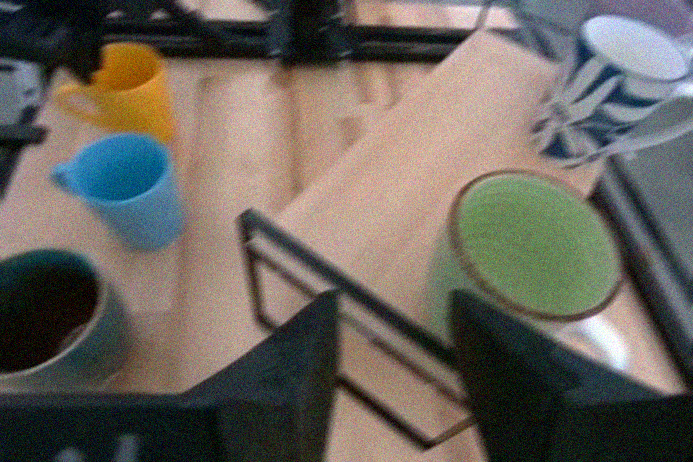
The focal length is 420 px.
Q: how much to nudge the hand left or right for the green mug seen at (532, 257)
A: 9.5 cm to the right
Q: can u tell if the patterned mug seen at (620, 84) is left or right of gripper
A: right
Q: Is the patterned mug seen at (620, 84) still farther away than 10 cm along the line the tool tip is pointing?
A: yes
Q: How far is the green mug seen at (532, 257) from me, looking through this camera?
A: about 25.5 cm
